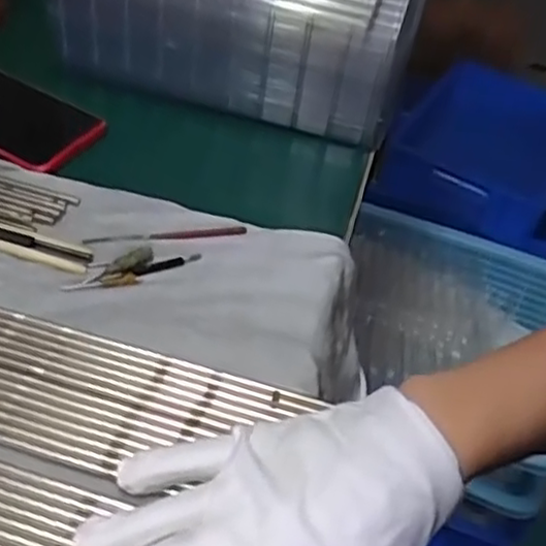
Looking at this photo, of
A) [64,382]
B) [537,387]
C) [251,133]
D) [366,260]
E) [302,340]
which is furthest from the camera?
[366,260]

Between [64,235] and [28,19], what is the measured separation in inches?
9.97

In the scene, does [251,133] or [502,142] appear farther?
[502,142]

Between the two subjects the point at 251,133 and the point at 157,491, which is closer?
the point at 157,491

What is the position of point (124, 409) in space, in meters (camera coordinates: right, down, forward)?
(-0.079, 0.072, 0.379)

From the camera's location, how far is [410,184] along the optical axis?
1.366 metres

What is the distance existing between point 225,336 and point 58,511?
0.439 feet

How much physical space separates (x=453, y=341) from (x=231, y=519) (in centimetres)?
52.3

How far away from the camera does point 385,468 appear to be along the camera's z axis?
0.320 metres

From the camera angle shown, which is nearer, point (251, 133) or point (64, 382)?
point (64, 382)

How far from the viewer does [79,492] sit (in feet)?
1.129

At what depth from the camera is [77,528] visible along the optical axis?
12.86 inches

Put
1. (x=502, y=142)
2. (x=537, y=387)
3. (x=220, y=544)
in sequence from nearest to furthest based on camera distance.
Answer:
(x=220, y=544), (x=537, y=387), (x=502, y=142)

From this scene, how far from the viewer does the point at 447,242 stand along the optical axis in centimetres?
92.2

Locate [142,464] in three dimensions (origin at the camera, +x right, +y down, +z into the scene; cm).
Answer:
(-6.3, 9.2, 34.7)

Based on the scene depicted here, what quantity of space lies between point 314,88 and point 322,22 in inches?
1.93

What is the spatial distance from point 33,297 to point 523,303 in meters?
0.661

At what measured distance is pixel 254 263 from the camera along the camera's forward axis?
0.460 meters

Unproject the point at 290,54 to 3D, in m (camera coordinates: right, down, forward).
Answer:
(0.013, -0.159, 0.524)

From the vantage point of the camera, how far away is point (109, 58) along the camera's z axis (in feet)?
1.814

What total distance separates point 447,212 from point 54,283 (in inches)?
42.37

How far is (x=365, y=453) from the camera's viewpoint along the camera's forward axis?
32.6cm

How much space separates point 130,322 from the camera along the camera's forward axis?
1.366 feet
